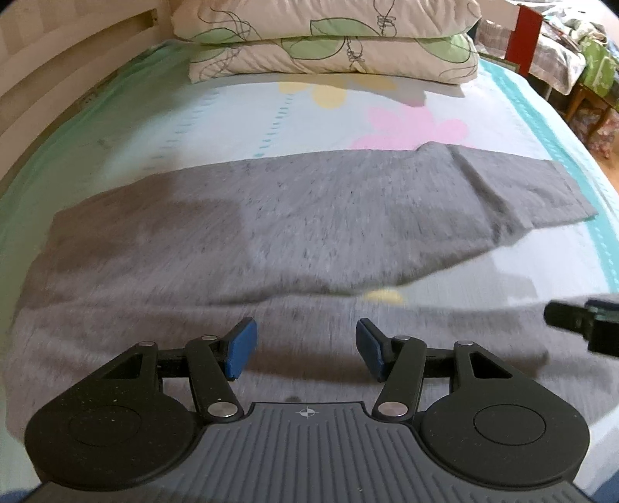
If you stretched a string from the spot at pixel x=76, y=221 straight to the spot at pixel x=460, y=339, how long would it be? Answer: 42.8 centimeters
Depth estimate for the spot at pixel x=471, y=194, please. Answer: 30.7 centimeters
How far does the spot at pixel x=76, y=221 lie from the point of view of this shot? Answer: 27.2 centimeters
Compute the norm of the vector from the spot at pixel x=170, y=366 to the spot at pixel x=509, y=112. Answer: 70.7 centimeters
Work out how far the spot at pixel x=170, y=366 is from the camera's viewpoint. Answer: 8.8 centimeters
